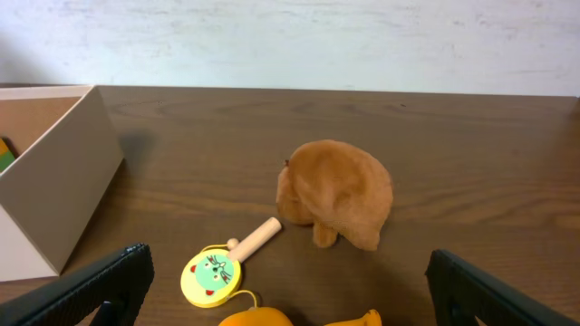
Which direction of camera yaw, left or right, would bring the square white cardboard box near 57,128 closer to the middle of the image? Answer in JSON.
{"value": "left"}
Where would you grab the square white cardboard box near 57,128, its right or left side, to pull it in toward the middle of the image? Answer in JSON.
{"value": "right"}
